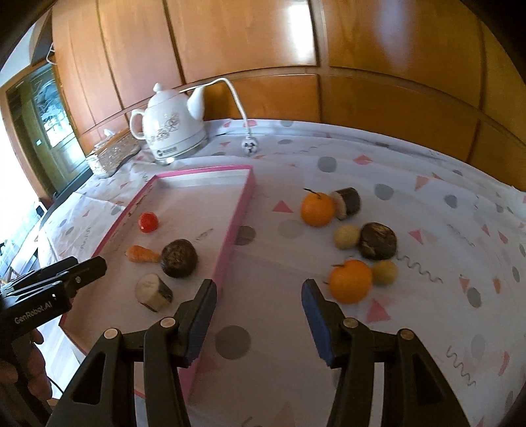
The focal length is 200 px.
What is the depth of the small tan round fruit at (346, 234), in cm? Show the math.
Actual size ≈ 2.6 cm
Edge pixels: (346, 224), (346, 249)
Size in the image = 249 − 224 = 25 px
Distance = focal length × actual size / size in the image = 200 × 2.6 / 25 = 20.8 cm
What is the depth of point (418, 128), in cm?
29.3
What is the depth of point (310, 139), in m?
0.382
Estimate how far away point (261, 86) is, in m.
0.391
